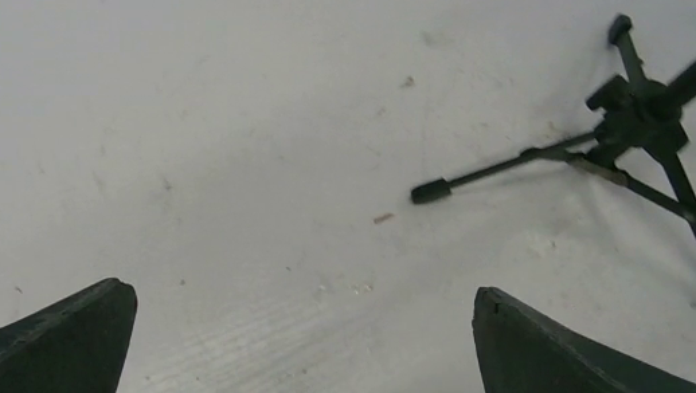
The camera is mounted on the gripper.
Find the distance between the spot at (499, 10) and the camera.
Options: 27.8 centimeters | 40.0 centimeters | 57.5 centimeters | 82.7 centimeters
40.0 centimeters
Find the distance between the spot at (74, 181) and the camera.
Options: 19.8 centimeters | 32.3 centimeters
32.3 centimeters
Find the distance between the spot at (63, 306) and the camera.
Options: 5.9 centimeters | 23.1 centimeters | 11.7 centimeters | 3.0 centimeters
11.7 centimeters
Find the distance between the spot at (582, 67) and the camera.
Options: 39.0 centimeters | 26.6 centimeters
39.0 centimeters
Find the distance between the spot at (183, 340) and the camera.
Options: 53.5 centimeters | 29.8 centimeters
29.8 centimeters
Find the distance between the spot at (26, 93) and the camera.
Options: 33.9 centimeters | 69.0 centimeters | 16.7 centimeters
33.9 centimeters
